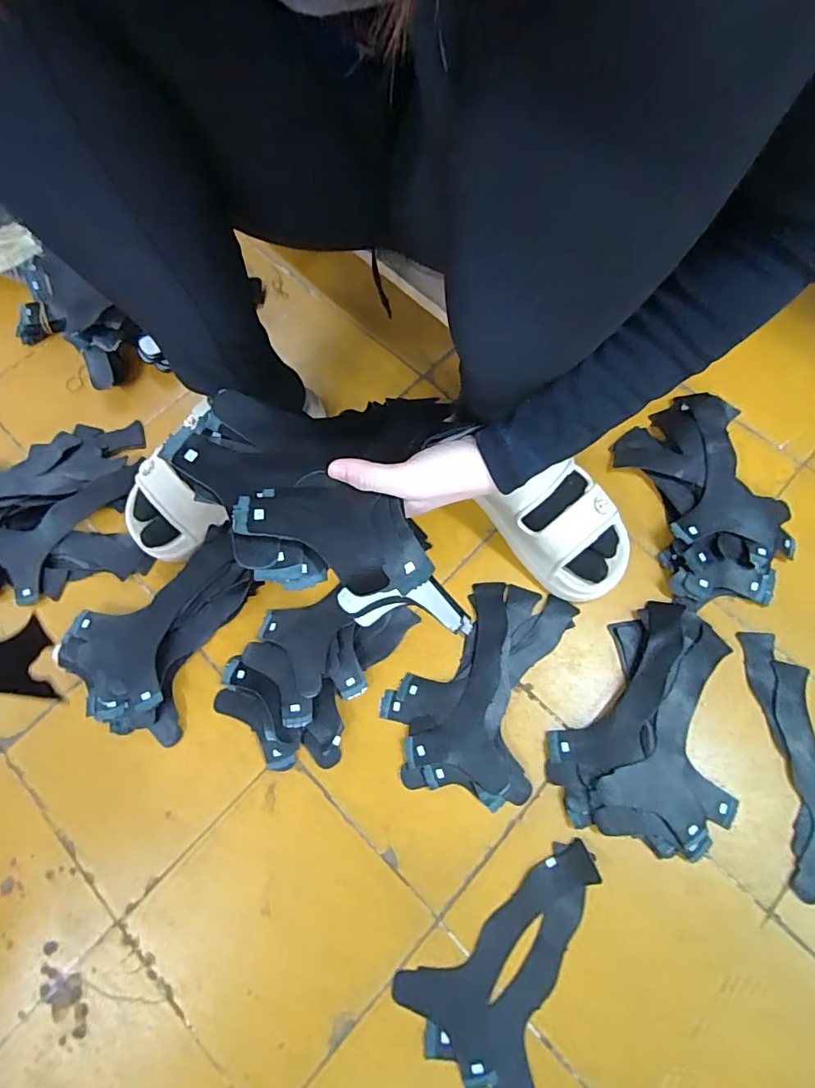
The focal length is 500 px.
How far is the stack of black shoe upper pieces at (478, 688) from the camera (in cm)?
48.9
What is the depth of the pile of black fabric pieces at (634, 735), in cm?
47.1
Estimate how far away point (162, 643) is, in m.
0.50
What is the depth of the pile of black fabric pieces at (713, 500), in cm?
53.7
